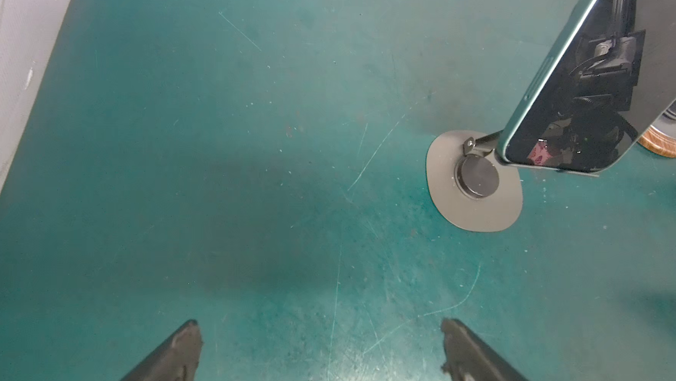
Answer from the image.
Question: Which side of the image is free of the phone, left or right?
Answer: left

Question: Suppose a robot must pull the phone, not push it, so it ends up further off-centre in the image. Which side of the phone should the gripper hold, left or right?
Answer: right

